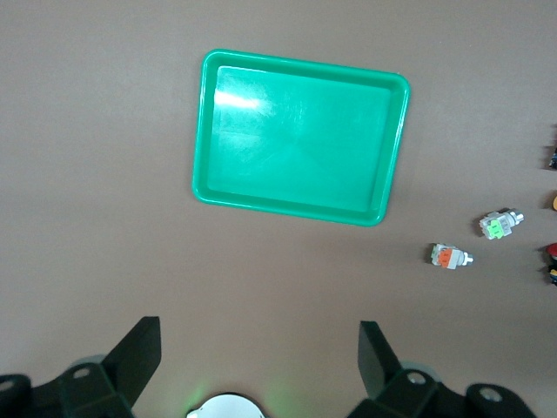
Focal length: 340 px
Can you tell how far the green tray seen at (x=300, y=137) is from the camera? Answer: 22.8 inches
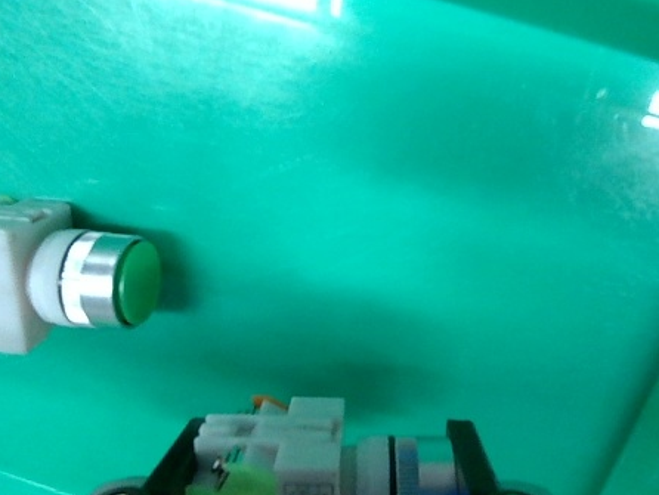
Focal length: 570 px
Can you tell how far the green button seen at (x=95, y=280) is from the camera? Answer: 6.2 inches
